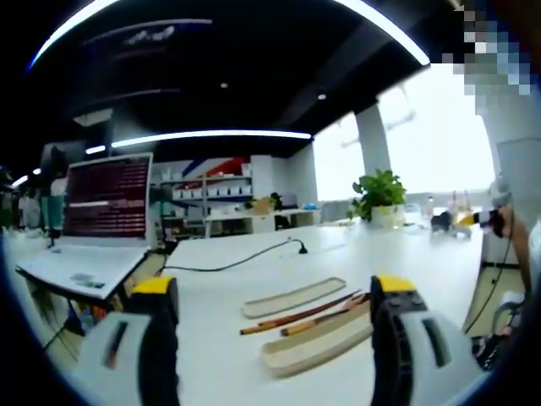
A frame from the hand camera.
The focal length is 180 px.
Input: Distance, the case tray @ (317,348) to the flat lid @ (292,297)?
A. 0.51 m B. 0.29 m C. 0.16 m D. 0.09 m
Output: C
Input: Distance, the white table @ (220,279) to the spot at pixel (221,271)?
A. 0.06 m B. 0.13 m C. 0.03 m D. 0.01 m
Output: A
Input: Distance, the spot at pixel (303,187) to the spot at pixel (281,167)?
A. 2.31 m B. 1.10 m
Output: B
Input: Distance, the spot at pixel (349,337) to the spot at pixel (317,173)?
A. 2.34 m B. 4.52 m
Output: B
